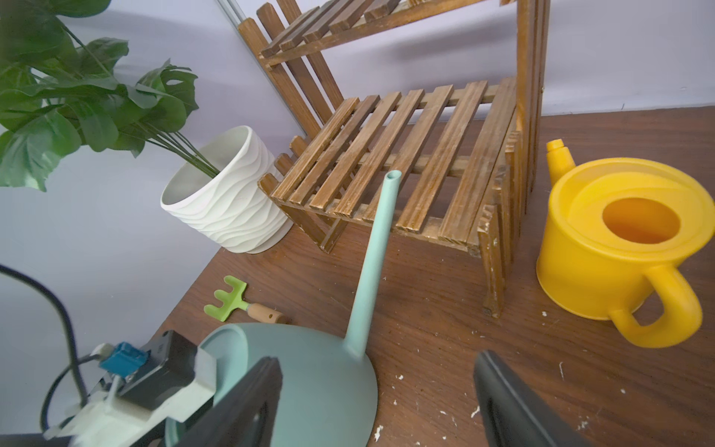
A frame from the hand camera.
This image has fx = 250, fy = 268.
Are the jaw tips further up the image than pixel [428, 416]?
yes

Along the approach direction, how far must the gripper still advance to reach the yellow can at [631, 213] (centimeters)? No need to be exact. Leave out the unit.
12

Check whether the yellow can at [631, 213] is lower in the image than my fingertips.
no

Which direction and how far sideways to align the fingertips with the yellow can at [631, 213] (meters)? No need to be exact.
right by 0.20

